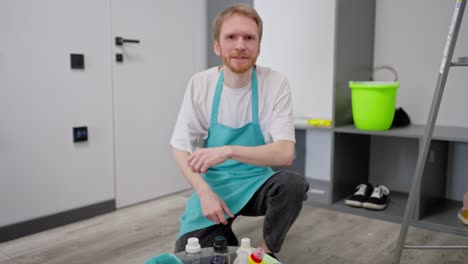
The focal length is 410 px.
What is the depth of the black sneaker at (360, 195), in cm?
233.2
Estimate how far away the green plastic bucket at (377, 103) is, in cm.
218.6
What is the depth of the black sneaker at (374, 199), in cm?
226.8
